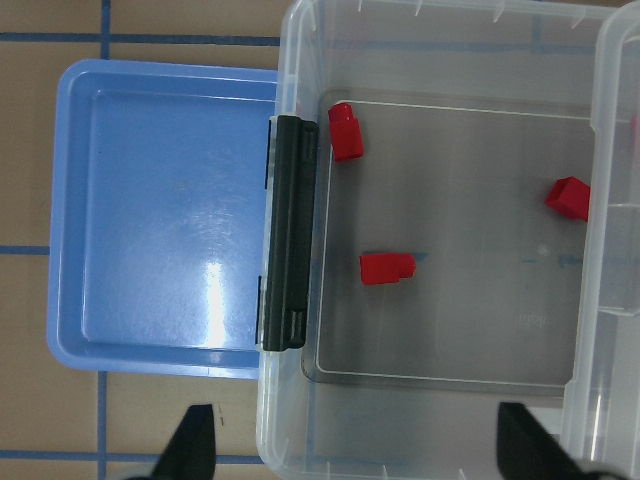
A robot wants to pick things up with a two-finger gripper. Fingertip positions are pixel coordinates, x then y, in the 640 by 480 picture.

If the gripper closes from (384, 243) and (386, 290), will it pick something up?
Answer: Yes

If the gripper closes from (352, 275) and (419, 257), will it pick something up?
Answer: Yes

